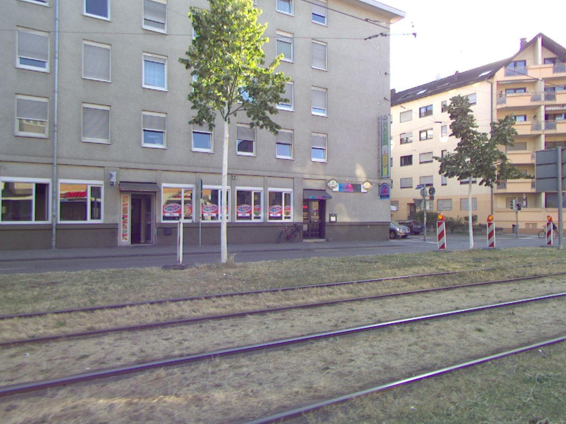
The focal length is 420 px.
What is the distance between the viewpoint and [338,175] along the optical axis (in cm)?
2612

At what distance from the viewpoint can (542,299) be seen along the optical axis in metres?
7.45

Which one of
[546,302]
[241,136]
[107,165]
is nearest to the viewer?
[546,302]

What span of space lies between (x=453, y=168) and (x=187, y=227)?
12.5 meters

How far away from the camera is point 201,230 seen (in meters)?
21.2

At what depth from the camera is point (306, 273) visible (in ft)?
32.2

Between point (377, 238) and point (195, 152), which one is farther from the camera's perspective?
point (377, 238)

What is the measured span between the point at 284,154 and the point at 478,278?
51.3 ft

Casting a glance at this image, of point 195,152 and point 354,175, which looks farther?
point 354,175

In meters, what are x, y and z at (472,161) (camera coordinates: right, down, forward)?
(6.81, -1.76, 15.30)

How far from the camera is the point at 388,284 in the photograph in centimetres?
890

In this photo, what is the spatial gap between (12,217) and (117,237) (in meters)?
4.25

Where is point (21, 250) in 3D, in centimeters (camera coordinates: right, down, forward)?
(-1018, 145, 1590)

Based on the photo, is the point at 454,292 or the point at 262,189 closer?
the point at 454,292

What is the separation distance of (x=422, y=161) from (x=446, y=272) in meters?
43.3

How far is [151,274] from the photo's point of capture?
9384 millimetres

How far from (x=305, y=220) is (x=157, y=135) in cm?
962

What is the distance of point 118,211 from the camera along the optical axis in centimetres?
1910

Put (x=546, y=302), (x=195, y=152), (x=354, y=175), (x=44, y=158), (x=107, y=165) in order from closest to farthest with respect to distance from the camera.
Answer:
(x=546, y=302) < (x=44, y=158) < (x=107, y=165) < (x=195, y=152) < (x=354, y=175)

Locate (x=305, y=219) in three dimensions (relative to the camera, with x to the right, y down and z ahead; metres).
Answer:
(1.34, 0.42, 25.10)

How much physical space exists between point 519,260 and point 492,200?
114 ft

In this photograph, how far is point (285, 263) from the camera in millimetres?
11472

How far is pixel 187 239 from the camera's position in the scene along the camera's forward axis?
20773 millimetres
